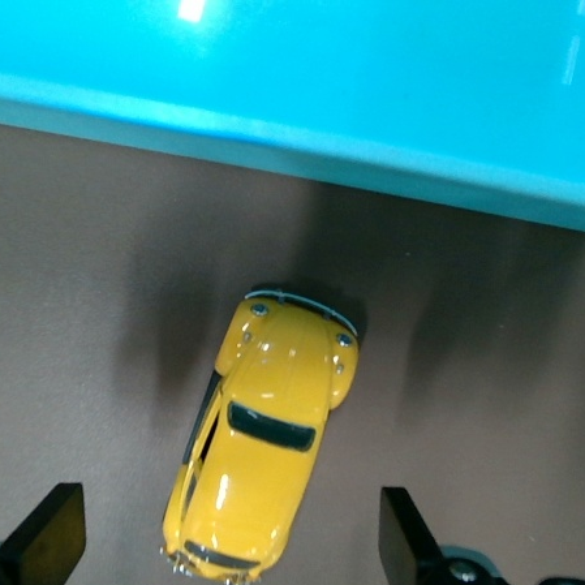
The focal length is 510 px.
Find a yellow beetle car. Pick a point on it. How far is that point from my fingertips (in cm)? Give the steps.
Where the fingertips would meet: at (237, 498), depth ≈ 16.4 cm
Yellow beetle car: at (265, 444), depth ≈ 16.4 cm
Forward = object depth - fingertip depth = 16.4 - 16.4 = 0.0 cm
Right of the fingertips ≈ 0.9 cm
Down from the fingertips ≈ -1.7 cm
Distance = √(forward² + right² + down²) = √(0.0² + 0.9² + (-1.7)²) = 1.9 cm
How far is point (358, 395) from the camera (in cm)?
19.8
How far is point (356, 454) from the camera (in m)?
0.202
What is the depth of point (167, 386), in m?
0.195
